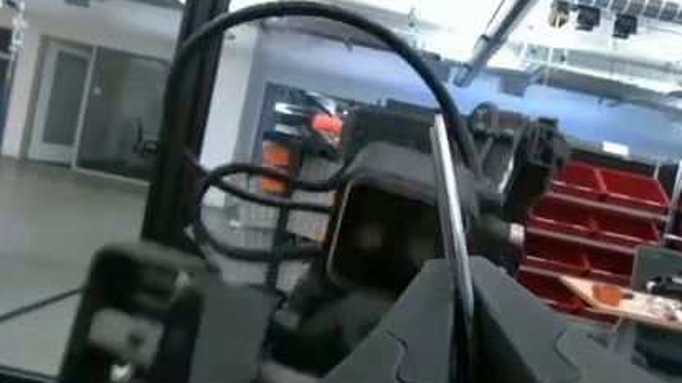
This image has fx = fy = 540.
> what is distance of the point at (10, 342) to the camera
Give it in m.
2.62
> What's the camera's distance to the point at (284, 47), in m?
4.74
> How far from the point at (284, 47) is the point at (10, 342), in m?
3.07
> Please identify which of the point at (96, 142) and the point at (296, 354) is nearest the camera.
point at (296, 354)
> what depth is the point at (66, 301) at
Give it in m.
3.14
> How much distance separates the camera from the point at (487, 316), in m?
0.08
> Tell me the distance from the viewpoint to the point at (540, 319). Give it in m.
0.07
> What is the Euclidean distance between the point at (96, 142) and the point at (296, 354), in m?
5.13
